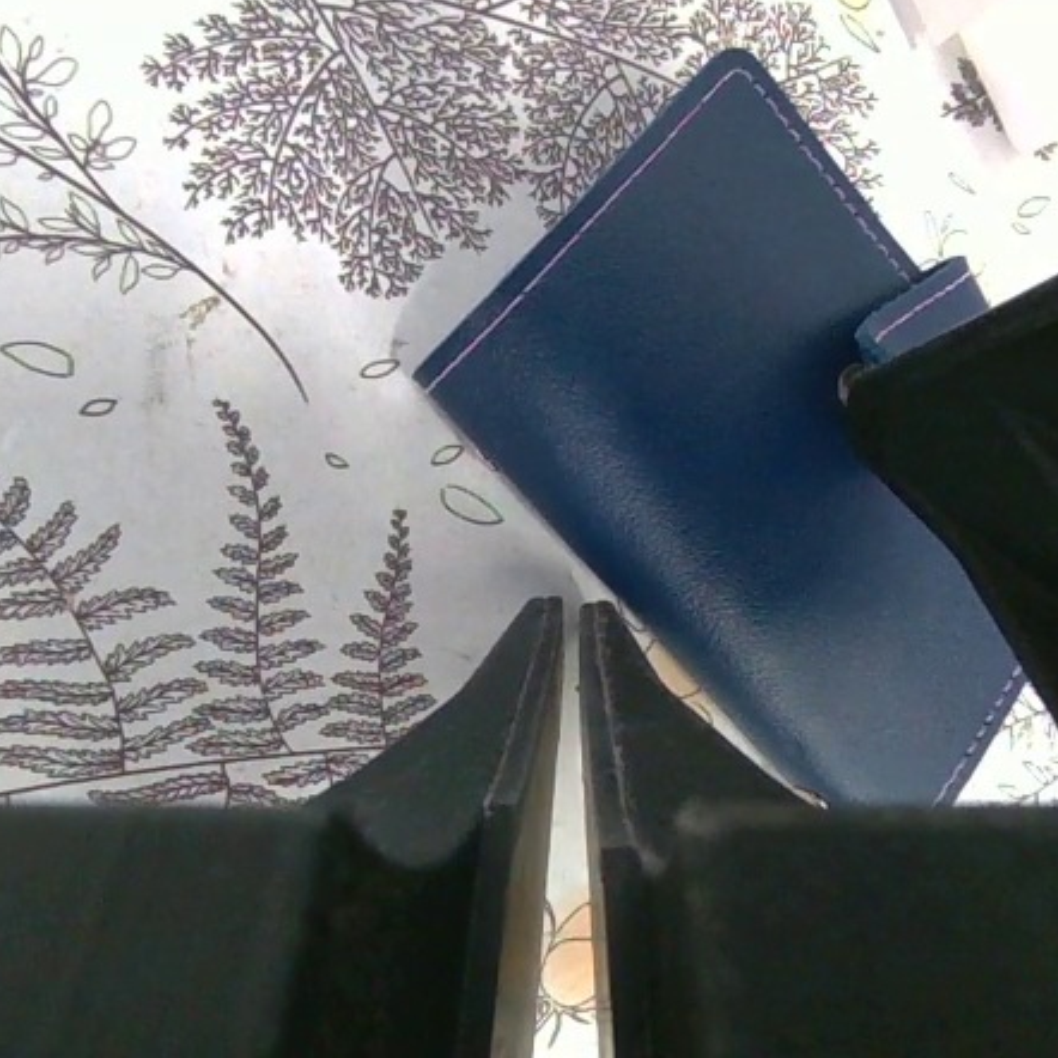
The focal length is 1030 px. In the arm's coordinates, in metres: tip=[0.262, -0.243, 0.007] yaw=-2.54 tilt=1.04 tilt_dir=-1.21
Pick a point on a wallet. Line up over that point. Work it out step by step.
Wallet: at (635, 377)
Where the gripper would land: (561, 623)
Offset right in the image: about 0.005 m
Offset up in the image: about 0.034 m
Image right, in the arm's axes = (cos(yaw), sin(yaw)) = (cos(-2.54), sin(-2.54)) = (-0.824, -0.566)
Image up, in the arm's axes = (-sin(yaw), cos(yaw)) = (0.566, -0.824)
Move = offset right * image right + offset up * image up = 0.005 * (-0.824, -0.566) + 0.034 * (0.566, -0.824) = (0.015, -0.031) m
Target = tip + move = (0.262, -0.243) + (0.015, -0.031) = (0.277, -0.274) m
Distance to move = sqrt(0.015^2 + (-0.031)^2) = 0.034 m
Lined up before the move (within 0.02 m)? 0.034 >= 0.02, so no
